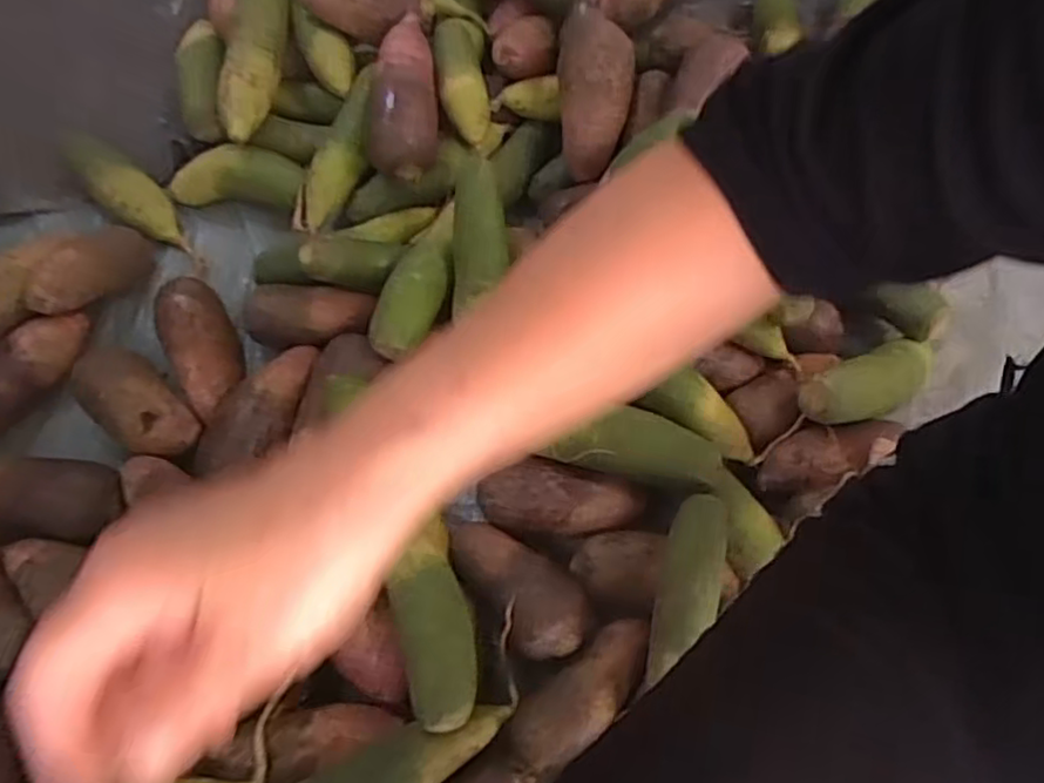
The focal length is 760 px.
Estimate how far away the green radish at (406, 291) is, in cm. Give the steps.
Edge pixels: (453, 204), (377, 355)
True span ≈ 16.6 cm
Span in the image = √((453 - 377)² + (355 - 204)²) = 169 px
Distance from the camera = focal length · true span / span in the image = 760 · 16.6 / 169 = 74.7 cm
